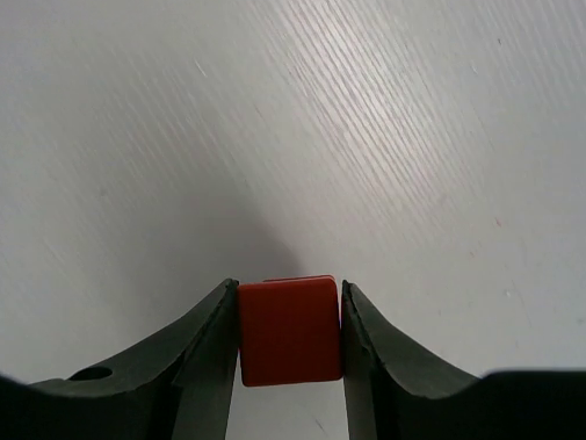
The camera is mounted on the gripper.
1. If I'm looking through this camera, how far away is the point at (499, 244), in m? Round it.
0.24 m.
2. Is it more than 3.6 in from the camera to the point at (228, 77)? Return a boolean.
True
